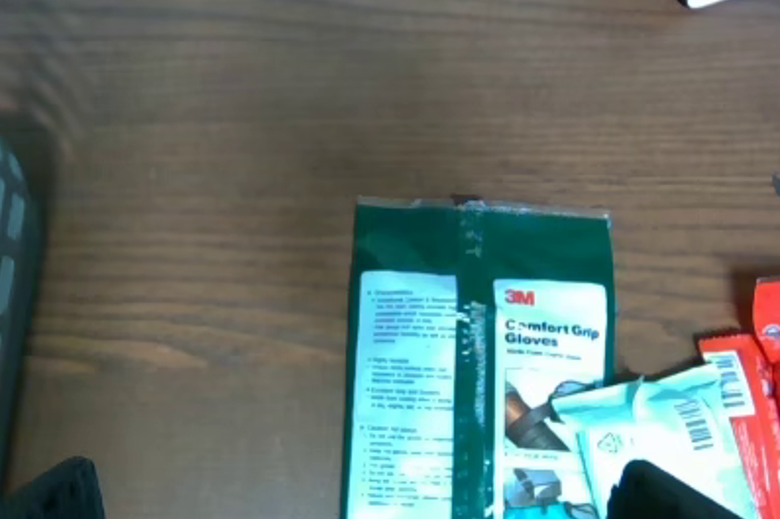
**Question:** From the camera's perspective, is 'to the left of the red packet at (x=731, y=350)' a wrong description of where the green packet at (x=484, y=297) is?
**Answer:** no

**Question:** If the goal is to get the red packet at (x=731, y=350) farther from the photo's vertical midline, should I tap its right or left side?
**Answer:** left

